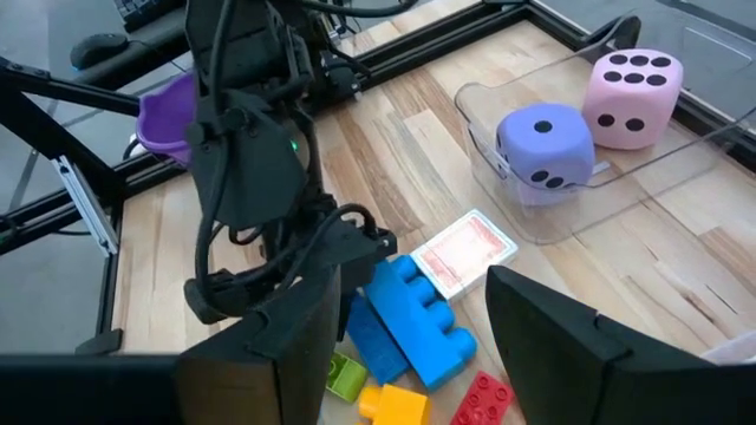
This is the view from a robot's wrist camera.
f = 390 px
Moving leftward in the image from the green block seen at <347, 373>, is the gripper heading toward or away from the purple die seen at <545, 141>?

away from

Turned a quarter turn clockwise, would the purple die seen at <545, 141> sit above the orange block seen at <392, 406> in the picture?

no

